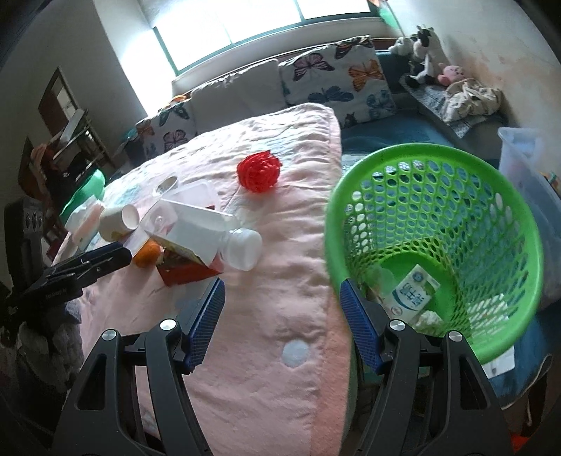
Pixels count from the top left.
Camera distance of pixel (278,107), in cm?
About 104.6 centimetres.

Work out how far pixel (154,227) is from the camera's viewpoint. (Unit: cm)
It's about 23.5 centimetres away.

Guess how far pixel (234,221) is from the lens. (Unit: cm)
That's 21.9 centimetres.

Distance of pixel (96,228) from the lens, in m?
Roughly 0.469 metres.

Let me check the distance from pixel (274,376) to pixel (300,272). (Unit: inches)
Approximately 3.7 inches.

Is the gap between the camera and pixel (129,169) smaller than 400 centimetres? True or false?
true

